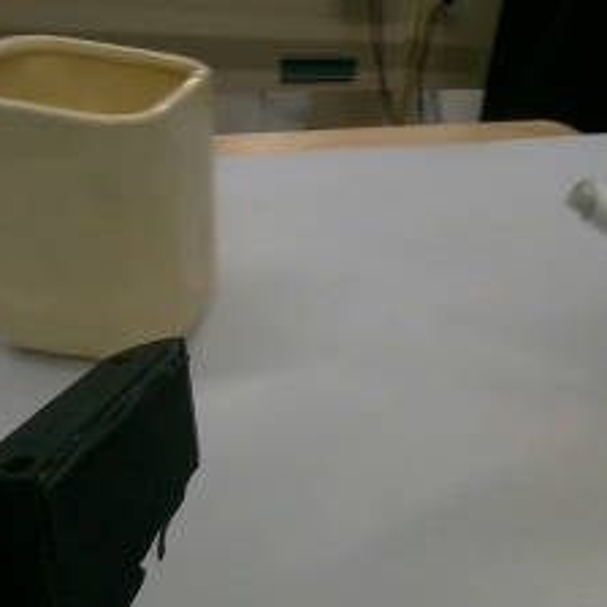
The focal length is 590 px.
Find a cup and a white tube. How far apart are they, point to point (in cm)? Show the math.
Cup: pixel (63, 123), depth ~ 18.2 cm
White tube: pixel (605, 210), depth ~ 18.6 cm
Gap across the image ~ 17.2 cm
Depth gap = 18.6 - 18.2 = 0.4 cm
Total distance = sqrt(gap across the image**2 + depth gap**2) = sqrt(17.2**2 + 0.4**2) = 17.2 cm
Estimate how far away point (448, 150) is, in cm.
52.2
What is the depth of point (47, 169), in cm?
19.1
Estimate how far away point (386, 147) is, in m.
0.507
